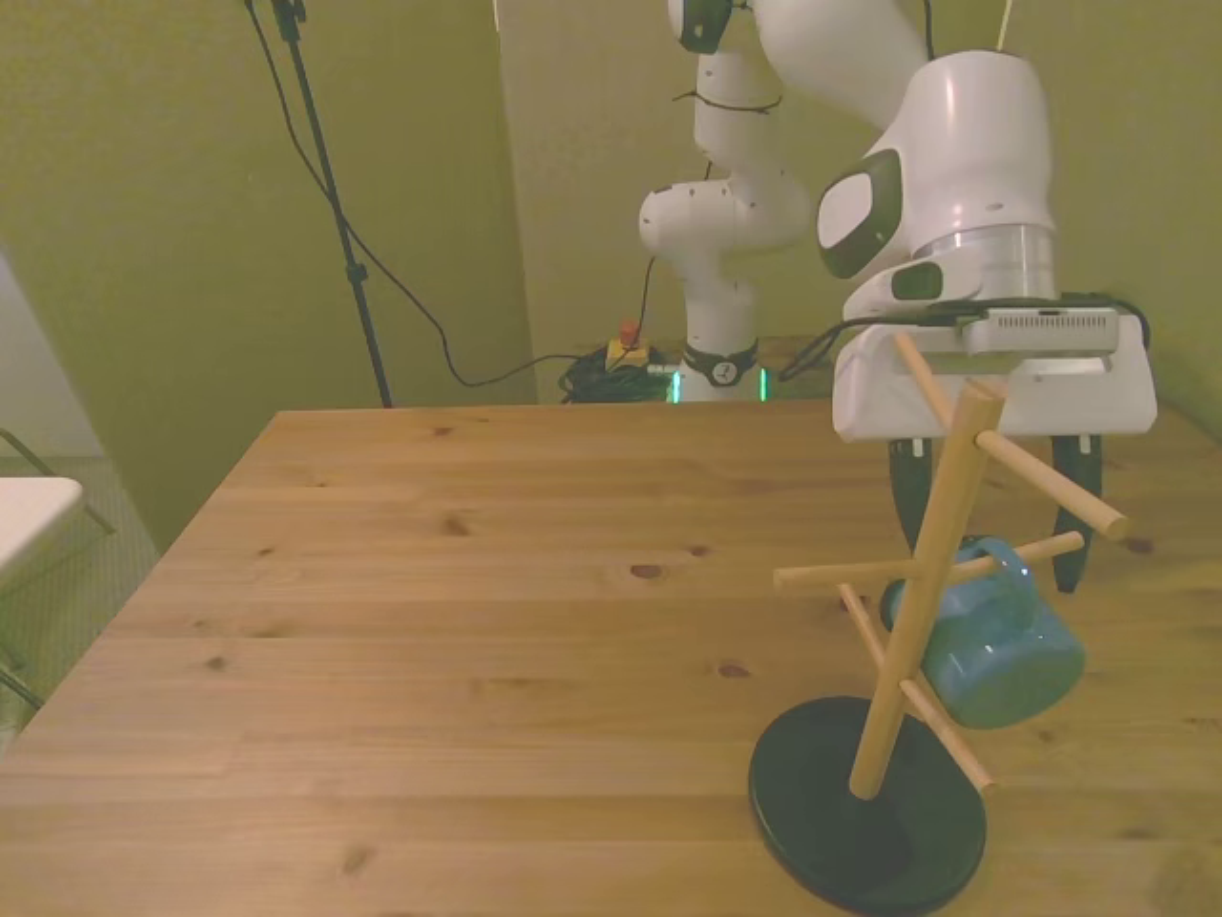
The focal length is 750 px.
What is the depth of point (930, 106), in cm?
48.5
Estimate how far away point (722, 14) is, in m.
0.773
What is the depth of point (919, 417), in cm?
46.8
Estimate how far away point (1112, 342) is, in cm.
47.5
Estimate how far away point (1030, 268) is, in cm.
45.1
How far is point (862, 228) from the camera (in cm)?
53.1
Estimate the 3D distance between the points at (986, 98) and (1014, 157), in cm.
4.1
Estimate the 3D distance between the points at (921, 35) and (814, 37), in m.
0.091
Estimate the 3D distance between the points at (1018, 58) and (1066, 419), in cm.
22.8
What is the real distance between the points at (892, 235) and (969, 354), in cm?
10.5
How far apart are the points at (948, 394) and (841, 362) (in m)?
0.068
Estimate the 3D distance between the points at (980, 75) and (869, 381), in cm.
20.1
